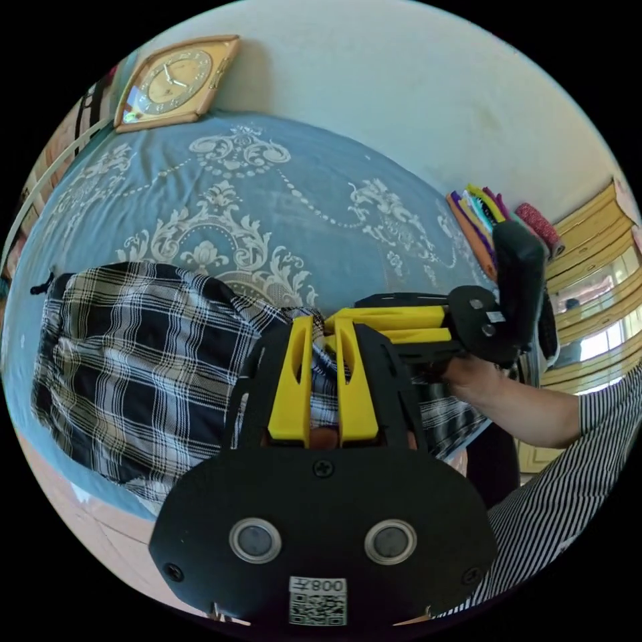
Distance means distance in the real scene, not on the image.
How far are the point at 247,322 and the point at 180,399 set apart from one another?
124 mm

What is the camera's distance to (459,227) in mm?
722

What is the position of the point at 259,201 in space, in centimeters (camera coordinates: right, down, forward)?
(-12.3, -23.7, 30.0)

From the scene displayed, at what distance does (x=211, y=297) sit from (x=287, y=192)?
0.927ft

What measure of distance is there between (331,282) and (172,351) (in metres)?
0.257

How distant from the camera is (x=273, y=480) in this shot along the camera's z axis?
0.043 m

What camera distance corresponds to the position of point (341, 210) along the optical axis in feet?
1.248

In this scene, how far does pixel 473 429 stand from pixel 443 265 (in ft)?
1.558

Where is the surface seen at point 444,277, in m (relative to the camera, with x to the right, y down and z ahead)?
(0.358, -0.144, 0.482)

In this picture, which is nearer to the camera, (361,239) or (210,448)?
(210,448)

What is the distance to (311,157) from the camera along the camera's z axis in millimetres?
407

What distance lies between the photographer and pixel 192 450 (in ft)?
0.506

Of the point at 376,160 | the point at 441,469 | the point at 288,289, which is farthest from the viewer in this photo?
the point at 376,160

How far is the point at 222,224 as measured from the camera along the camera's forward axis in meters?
0.261

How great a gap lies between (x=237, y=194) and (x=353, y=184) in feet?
1.071

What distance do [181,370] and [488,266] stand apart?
107.8 centimetres

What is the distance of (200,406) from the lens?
0.572 feet

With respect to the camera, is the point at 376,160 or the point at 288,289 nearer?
the point at 288,289

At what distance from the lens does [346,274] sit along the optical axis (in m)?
0.331

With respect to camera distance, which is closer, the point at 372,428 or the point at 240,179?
the point at 372,428

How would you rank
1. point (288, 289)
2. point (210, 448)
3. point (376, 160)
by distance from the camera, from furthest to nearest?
point (376, 160)
point (288, 289)
point (210, 448)

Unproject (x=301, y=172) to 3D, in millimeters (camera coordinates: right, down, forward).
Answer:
(-54, -376, 370)

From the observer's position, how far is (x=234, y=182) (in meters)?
0.289
